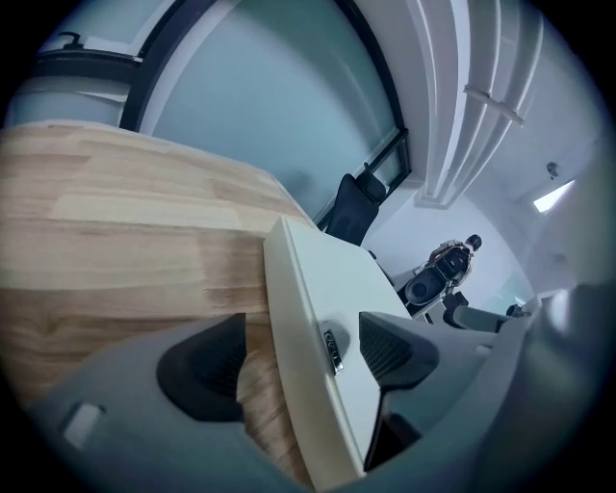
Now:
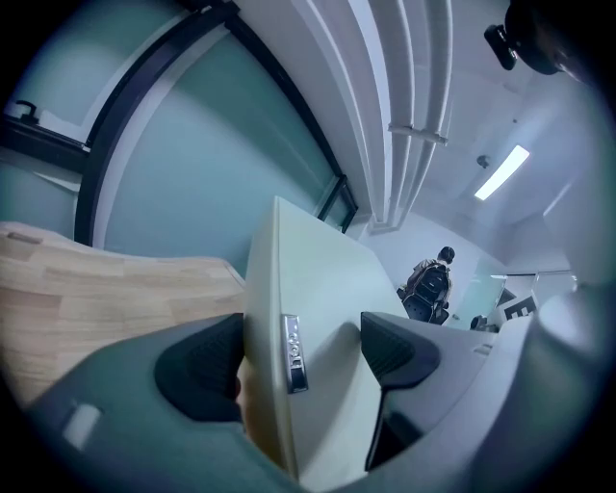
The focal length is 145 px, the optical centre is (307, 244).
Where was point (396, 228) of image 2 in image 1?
[444, 207]
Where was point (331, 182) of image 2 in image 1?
[390, 133]
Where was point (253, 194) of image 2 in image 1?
[308, 123]
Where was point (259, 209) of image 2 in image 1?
[310, 141]
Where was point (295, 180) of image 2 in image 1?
[353, 119]
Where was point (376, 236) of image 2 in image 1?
[421, 209]
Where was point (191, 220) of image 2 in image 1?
[240, 137]
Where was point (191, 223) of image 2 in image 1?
[239, 141]
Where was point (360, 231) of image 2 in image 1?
[407, 197]
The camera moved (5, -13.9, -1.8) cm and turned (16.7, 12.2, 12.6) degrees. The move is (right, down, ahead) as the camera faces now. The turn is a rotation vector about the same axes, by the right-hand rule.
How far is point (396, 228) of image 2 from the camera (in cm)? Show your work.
Same point in image 1: (444, 207)
Lens distortion: too large to triangulate
Depth by eye ~ 290.0 cm
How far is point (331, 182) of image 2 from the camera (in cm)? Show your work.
Same point in image 1: (390, 133)
Lens distortion: too large to triangulate
Depth by eye ~ 156.5 cm
